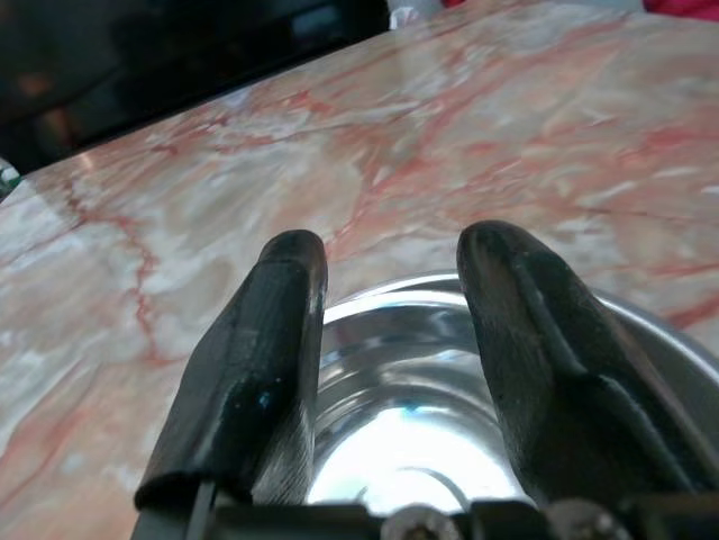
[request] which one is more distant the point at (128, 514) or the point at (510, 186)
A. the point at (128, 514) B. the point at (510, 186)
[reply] B
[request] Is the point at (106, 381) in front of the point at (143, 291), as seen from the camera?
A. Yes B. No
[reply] A
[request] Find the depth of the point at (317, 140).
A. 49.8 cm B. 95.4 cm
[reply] A
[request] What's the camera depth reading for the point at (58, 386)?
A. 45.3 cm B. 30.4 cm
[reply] B
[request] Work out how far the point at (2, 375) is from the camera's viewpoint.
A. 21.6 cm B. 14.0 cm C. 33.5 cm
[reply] C
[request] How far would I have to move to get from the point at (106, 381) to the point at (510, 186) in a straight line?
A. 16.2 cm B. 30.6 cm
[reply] B
